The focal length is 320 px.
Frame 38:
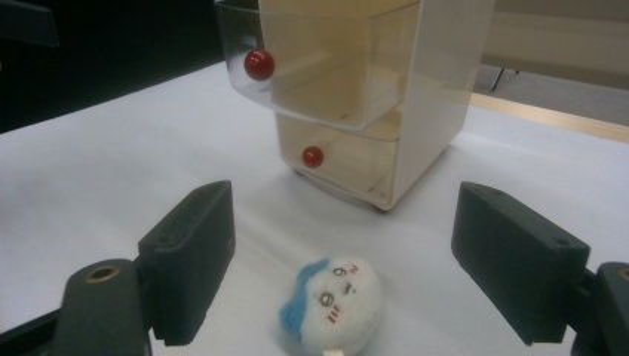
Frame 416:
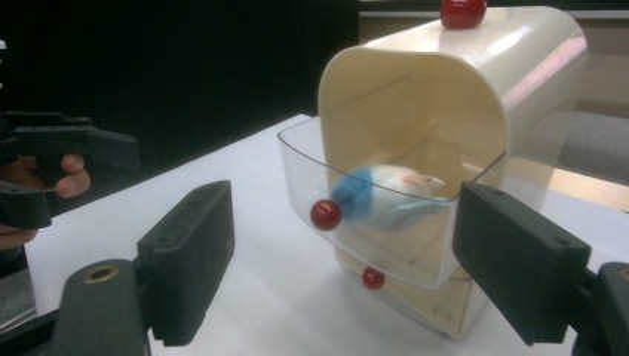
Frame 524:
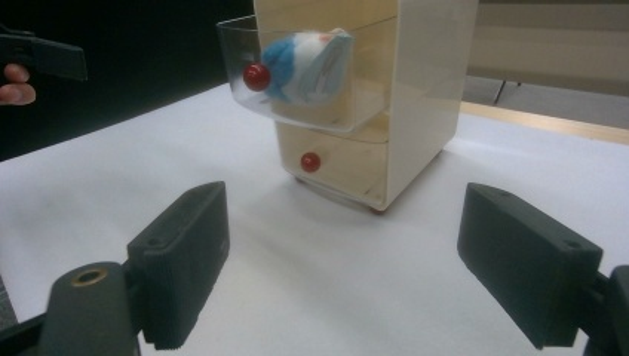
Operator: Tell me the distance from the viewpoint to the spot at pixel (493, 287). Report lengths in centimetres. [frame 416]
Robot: about 8.1 cm
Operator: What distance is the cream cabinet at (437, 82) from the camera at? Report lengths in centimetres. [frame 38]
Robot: about 23.4 cm
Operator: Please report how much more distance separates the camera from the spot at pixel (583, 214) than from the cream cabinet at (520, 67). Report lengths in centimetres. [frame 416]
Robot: about 19.0 cm
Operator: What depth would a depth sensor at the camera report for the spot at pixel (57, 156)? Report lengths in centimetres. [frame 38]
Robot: about 37.9 cm
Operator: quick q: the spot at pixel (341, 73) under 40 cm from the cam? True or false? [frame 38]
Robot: true
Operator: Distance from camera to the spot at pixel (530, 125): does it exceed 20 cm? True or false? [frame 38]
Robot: true
